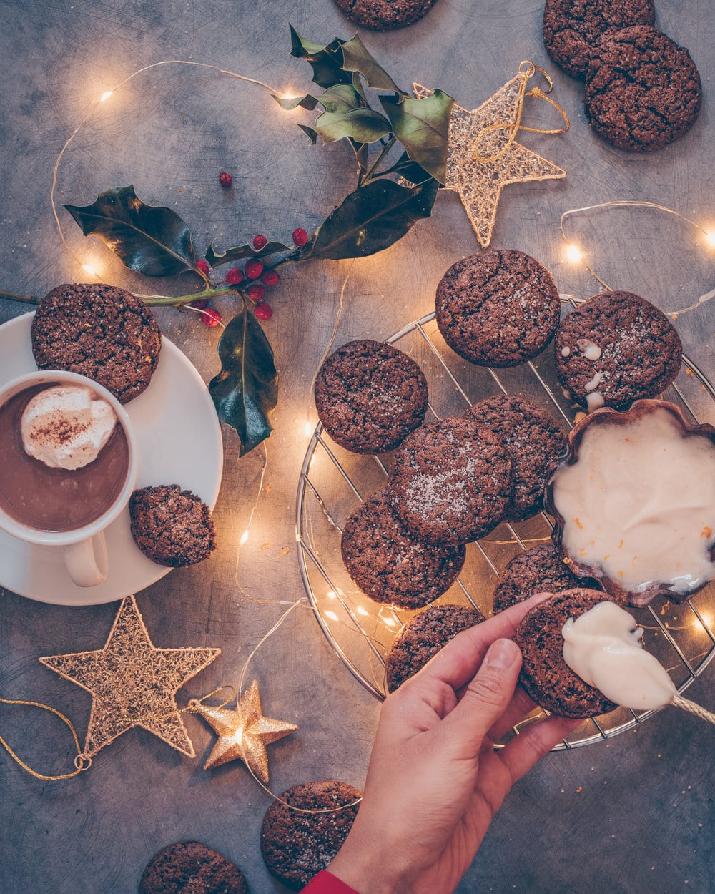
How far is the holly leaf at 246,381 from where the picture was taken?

51.5 centimetres or so.

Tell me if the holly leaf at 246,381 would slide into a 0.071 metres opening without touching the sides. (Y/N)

Y

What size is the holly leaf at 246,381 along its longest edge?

I'd guess 7.7 centimetres.

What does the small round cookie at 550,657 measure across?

Probably around 5.7 centimetres.

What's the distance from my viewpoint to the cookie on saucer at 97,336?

The depth is 49.6 centimetres.

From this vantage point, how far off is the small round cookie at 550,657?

It's 46.9 centimetres away.

